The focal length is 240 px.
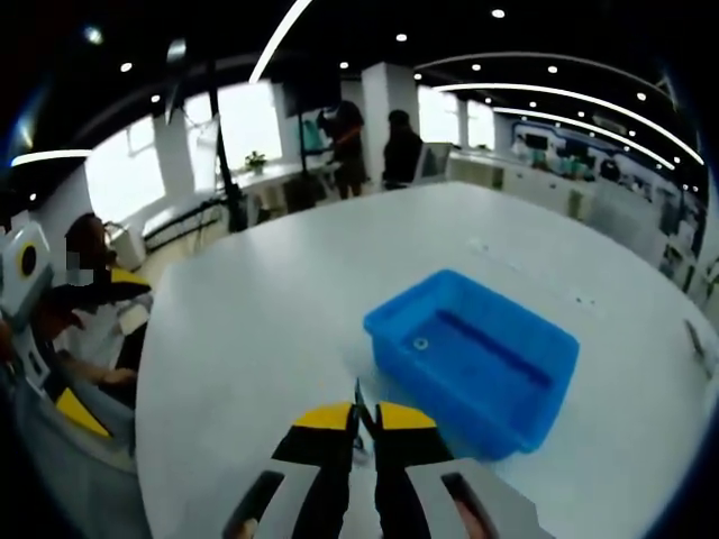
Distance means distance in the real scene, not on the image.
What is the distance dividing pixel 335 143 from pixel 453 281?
2.29 meters

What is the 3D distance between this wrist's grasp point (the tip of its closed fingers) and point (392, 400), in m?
0.08

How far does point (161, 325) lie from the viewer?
0.29m

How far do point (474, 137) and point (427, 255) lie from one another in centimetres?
608.9

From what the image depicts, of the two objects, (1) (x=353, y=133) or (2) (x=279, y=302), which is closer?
(2) (x=279, y=302)

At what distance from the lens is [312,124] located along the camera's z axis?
4.443 feet

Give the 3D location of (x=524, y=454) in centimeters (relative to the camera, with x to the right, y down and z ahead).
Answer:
(13.3, 13.9, 12.5)

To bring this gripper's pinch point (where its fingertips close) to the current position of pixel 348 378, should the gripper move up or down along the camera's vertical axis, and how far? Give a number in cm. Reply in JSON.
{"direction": "down", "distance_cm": 2.7}

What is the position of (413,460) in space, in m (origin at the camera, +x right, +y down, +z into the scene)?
(0.017, 0.057, 0.061)

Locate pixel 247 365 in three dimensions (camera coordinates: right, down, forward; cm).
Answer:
(-12.6, 8.8, 23.0)

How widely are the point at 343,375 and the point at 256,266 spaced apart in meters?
0.29

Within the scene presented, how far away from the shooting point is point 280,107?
3.06m

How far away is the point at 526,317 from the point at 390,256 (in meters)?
0.25

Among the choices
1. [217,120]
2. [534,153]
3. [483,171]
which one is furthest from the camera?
[534,153]

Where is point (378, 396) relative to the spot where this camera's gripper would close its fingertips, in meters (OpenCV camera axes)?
(0.010, 0.038, 0.071)

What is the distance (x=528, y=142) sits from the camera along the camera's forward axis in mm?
3366

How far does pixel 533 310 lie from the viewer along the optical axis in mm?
262

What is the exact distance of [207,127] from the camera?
1.568 feet

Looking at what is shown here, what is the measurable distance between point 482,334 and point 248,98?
4.48m

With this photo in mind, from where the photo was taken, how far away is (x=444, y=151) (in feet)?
5.21

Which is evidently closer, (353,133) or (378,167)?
(353,133)

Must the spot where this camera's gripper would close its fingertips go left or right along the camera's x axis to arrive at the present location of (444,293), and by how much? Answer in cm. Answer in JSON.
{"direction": "right", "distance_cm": 8.8}

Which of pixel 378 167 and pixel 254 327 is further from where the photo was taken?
pixel 378 167

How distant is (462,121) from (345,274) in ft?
19.84

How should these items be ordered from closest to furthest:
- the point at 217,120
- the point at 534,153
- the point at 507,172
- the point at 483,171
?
1. the point at 217,120
2. the point at 507,172
3. the point at 483,171
4. the point at 534,153

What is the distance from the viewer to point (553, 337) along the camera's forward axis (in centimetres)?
16.6

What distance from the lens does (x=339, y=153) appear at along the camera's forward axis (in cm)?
212.7
